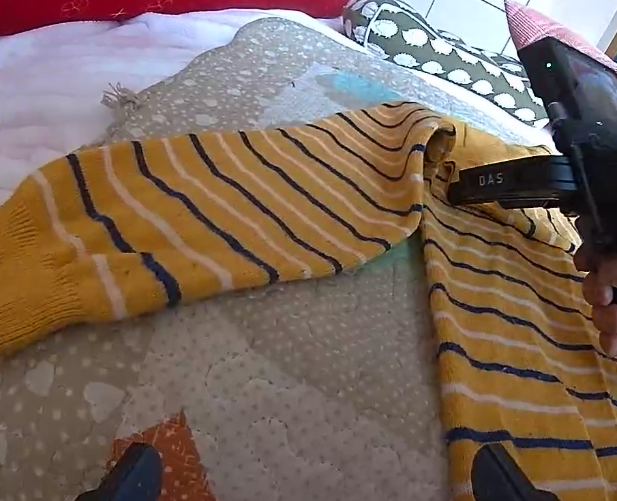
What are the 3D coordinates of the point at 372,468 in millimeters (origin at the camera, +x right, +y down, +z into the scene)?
(24, 79, 137)

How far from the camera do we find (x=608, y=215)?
0.570 ft

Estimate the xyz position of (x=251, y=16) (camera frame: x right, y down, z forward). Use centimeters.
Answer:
(-8.3, -34.8, 54.2)

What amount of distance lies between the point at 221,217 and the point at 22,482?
149 millimetres

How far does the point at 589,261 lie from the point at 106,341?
0.250 meters

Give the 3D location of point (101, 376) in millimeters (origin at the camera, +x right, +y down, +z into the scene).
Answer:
(-75, 42, 132)

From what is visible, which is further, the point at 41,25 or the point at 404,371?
the point at 41,25

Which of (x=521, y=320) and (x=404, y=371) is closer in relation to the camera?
(x=404, y=371)

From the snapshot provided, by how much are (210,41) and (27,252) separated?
1.332 feet

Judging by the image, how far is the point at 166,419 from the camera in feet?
0.419

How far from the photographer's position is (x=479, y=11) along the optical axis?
1770 millimetres

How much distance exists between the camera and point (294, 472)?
5.05 inches

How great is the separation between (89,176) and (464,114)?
475mm

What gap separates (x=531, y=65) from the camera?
21.4 centimetres

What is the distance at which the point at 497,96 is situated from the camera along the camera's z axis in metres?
0.664

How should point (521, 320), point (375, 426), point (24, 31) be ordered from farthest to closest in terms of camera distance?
point (24, 31), point (521, 320), point (375, 426)

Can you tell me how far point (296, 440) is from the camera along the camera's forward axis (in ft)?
0.447

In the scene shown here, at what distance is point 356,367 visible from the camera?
0.166 metres

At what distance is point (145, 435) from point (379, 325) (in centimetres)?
11.6

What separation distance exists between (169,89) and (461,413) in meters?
0.309

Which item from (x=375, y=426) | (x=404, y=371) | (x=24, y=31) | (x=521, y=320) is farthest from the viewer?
(x=24, y=31)

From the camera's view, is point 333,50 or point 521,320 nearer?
point 521,320

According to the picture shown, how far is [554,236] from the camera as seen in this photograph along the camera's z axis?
0.310m
